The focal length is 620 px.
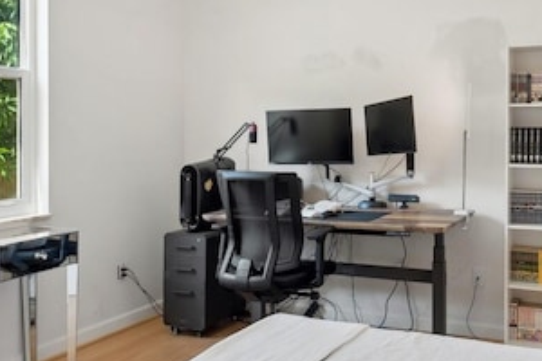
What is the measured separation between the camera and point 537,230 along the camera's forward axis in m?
3.41

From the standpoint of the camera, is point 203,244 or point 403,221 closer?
point 403,221

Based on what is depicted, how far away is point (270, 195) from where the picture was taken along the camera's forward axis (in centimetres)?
333

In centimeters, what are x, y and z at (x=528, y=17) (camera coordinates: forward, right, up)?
(352, 155, 98)

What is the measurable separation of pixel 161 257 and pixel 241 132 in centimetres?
107

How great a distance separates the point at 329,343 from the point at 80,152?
2.43 meters

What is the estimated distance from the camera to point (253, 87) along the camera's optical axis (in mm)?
4479

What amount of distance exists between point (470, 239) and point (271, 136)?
57.8 inches

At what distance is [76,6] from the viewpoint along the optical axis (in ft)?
12.6

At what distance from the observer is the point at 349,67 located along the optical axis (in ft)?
13.4

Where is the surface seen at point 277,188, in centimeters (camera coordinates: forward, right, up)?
(334, 4, -4)

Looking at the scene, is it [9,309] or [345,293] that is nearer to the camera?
[9,309]

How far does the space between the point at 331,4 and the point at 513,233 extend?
6.30 ft

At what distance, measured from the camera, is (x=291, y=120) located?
161 inches

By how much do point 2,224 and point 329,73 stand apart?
84.1 inches

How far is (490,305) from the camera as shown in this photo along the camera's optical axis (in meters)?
3.74

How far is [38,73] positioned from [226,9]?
1454 millimetres

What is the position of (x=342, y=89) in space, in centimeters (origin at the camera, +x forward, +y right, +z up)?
(413, 49, 62)

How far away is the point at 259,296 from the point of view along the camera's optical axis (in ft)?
11.4

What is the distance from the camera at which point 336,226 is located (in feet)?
11.4
